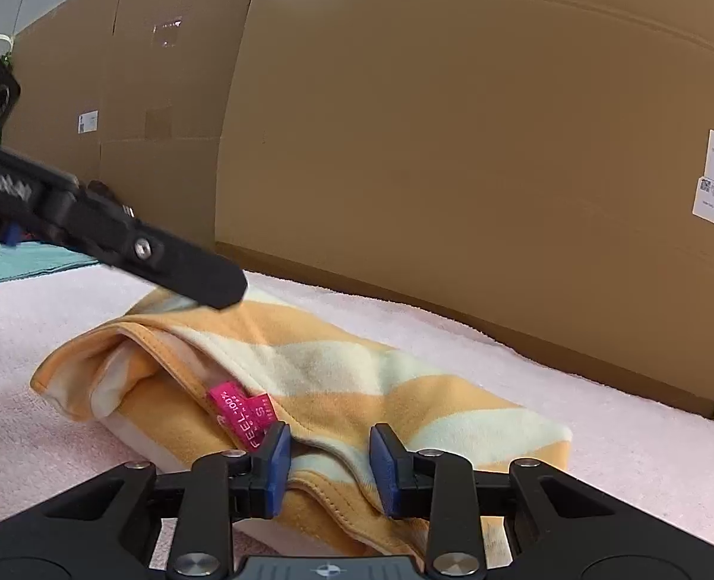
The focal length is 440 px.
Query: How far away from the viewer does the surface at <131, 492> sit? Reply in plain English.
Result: Looking through the camera, the surface at <131, 492> is about 68mm away.
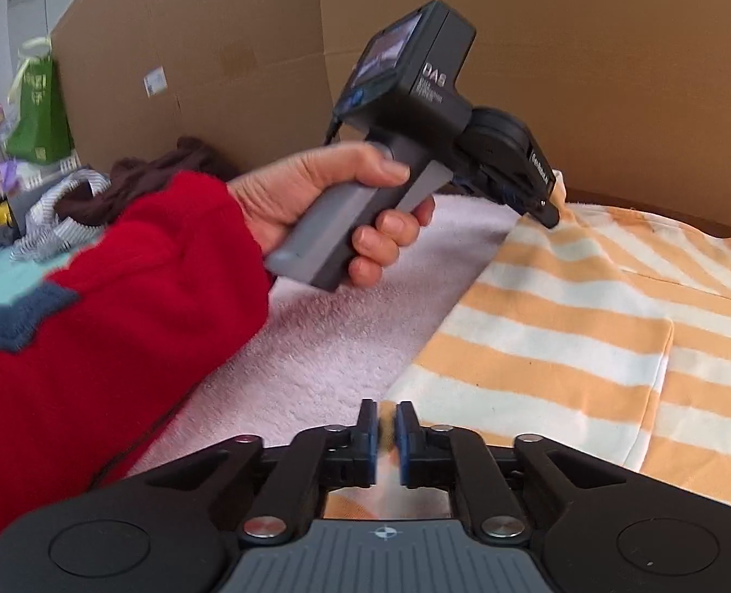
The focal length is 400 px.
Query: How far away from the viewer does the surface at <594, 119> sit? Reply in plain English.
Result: Looking through the camera, the surface at <594, 119> is about 296mm away.
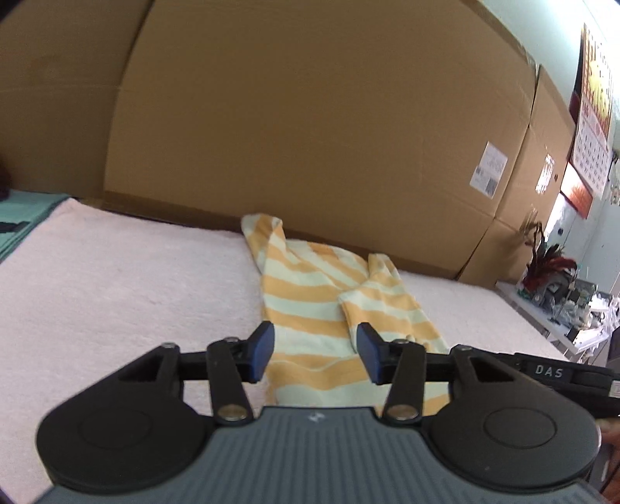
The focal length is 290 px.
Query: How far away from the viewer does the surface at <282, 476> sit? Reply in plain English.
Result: Looking through the camera, the surface at <282, 476> is about 40mm away.
